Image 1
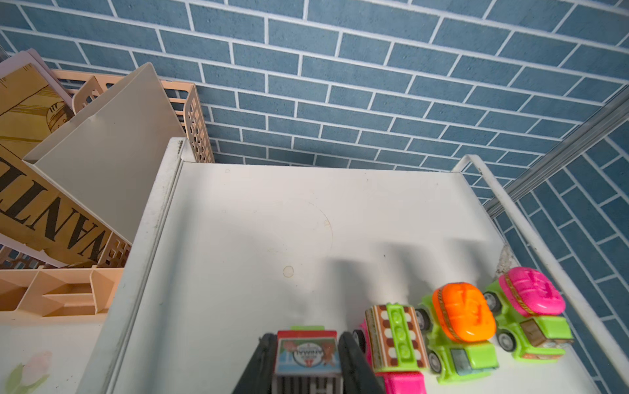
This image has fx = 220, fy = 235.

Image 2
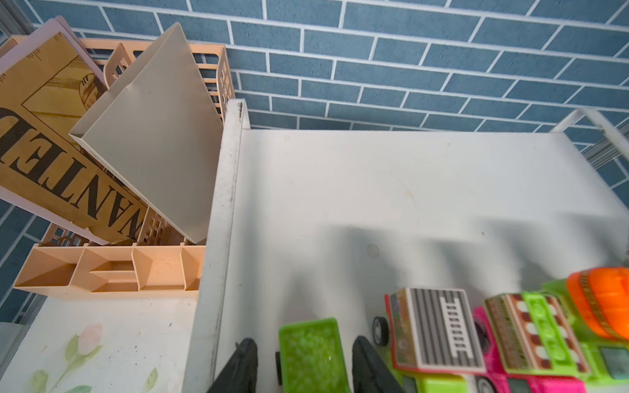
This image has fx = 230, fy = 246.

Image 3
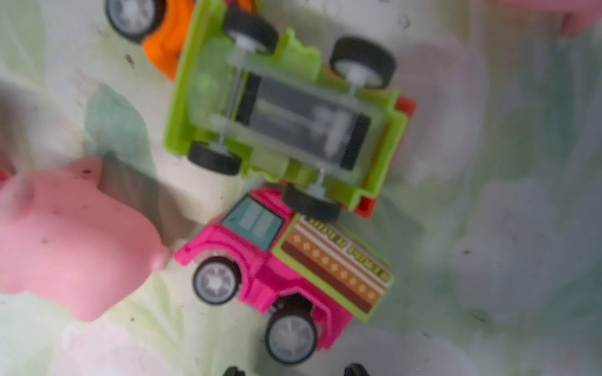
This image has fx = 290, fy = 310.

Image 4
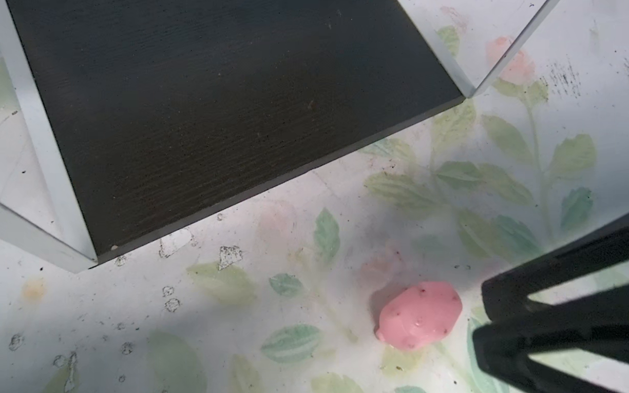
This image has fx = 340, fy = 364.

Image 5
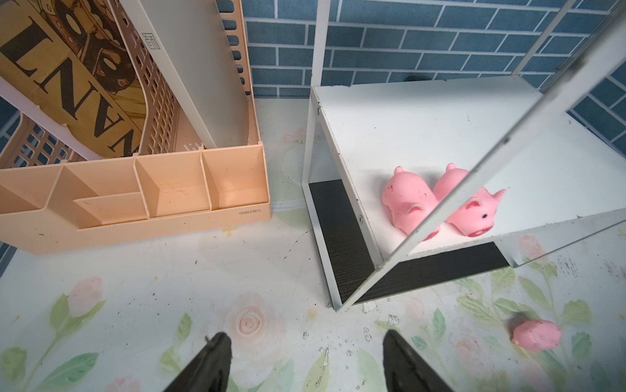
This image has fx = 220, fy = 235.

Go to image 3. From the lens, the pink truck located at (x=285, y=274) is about 76 millimetres away.
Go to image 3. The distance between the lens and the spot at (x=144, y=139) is 89 millimetres.
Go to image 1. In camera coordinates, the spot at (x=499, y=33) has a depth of 360 millimetres.
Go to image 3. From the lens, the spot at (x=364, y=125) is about 60 millimetres away.
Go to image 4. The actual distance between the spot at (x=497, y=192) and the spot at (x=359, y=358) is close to 154 millimetres.
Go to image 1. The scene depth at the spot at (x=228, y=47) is 388 millimetres.
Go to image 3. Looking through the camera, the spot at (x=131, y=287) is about 76 millimetres away.
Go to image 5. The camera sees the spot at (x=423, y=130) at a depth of 220 millimetres.
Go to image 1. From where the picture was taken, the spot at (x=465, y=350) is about 119 millimetres away.
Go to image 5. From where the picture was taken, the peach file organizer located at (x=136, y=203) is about 292 millimetres away.
